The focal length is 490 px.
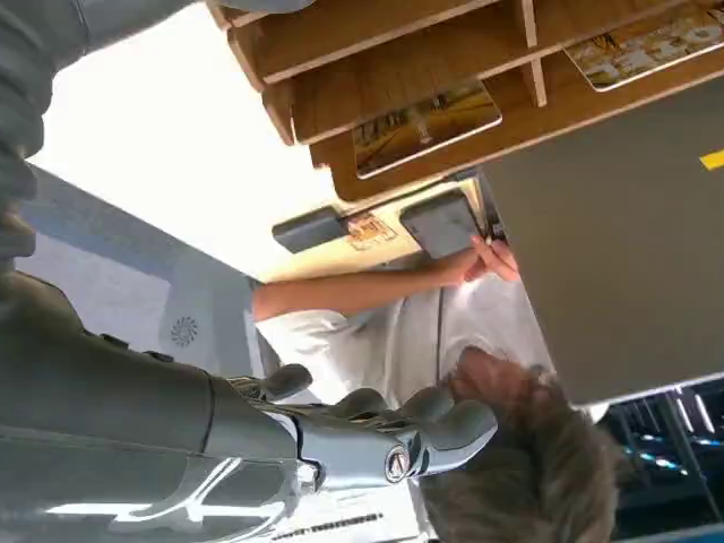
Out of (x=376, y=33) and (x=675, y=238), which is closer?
(x=376, y=33)

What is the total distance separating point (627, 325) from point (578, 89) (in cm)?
16.4

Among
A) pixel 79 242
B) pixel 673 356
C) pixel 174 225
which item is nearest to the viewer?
pixel 673 356

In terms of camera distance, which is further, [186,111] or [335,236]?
[335,236]

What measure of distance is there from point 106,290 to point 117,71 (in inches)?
86.00

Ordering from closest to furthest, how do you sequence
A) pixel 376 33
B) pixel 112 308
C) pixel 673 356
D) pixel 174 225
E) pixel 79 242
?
1. pixel 376 33
2. pixel 673 356
3. pixel 174 225
4. pixel 79 242
5. pixel 112 308

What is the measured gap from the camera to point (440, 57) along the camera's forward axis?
193mm

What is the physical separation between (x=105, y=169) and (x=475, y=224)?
393 millimetres

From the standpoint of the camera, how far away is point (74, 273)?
6.650 feet

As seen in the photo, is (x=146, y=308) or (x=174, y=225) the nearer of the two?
(x=174, y=225)

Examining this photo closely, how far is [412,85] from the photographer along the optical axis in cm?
19.2

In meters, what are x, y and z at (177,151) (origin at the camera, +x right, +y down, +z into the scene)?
(-0.140, -0.092, 0.372)

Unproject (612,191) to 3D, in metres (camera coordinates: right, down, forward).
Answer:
(0.179, -0.057, 0.346)

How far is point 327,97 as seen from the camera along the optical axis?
204 mm

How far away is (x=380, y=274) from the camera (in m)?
0.67

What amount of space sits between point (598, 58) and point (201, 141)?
28.7cm

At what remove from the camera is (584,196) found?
1.157ft

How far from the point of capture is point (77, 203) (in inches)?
64.16

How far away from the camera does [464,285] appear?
2.274 feet

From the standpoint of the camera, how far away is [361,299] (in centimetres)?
65.7

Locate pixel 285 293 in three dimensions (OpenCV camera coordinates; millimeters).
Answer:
(-99, 29, 635)

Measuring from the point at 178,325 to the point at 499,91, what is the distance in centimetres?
145.0

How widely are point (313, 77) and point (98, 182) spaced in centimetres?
25.4
